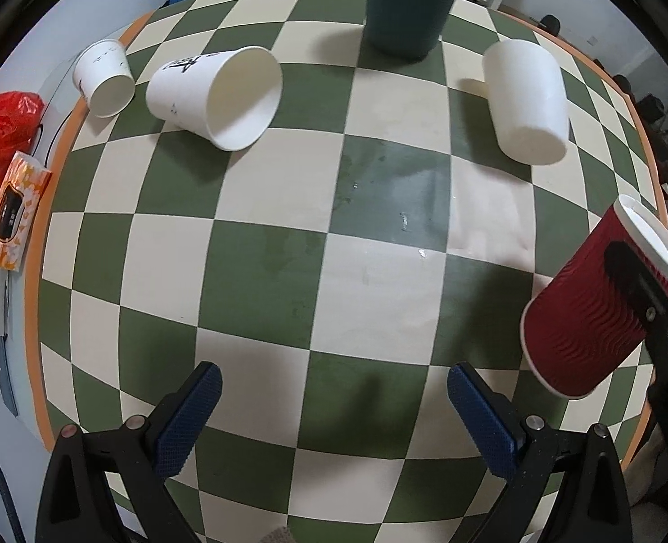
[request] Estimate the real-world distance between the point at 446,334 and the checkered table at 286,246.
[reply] 11.9 centimeters
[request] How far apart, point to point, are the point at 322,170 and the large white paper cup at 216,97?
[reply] 8.7 centimeters
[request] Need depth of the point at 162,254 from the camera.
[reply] 17.3 centimeters
